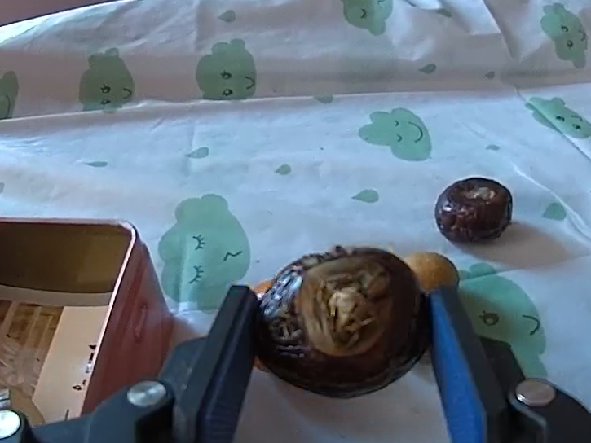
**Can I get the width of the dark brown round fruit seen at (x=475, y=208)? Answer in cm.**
3.6 cm

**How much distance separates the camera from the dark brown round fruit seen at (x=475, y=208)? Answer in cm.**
22.0 cm

